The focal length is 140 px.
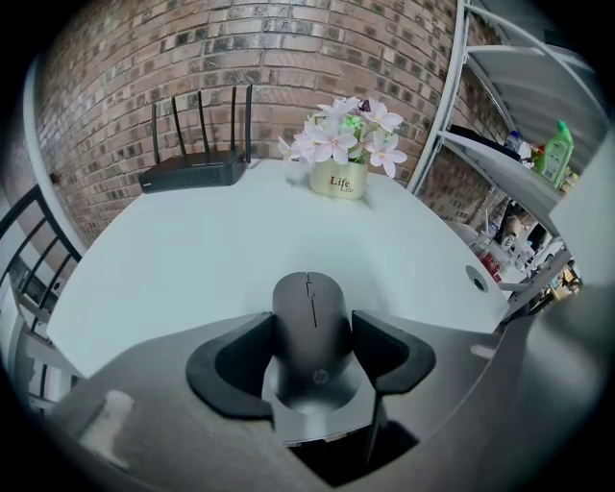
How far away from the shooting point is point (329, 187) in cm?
28.4

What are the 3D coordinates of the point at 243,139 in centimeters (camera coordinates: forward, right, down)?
(40.9, -22.9, -34.6)

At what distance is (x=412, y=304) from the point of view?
0.14 m

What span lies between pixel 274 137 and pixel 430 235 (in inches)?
21.07

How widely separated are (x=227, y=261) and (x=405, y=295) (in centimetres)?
21.0

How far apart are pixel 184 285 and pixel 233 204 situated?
6.27 inches

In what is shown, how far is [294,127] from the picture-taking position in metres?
0.41

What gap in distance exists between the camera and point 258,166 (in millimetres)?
392

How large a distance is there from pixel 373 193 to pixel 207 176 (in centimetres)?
39.7

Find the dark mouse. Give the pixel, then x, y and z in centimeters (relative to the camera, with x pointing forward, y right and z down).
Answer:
(308, 323), at (10.1, -0.1, 6.2)

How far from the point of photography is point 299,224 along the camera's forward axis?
0.705 ft

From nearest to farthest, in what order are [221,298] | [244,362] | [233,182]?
1. [244,362]
2. [221,298]
3. [233,182]

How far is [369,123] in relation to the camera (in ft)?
0.59

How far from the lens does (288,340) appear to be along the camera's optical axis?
97 mm

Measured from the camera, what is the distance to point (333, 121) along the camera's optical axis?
167 mm

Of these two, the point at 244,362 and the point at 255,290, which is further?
the point at 255,290

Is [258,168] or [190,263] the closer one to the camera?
[190,263]

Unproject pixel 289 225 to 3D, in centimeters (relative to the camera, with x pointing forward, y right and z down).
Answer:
(21.1, -3.1, -2.3)
